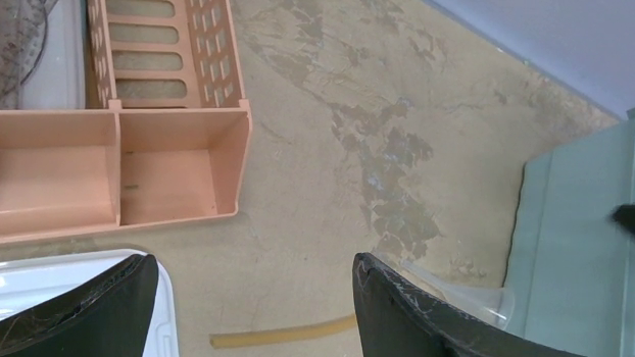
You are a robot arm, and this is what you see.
- From the tan rubber tube near (226, 341), is the gripper toward the left or right edge of the image?
Options: left | right
- right
- To end up at the tan rubber tube near (226, 341), should the teal bin near (607, 307) be nudged left or right?
Options: right | left
- left
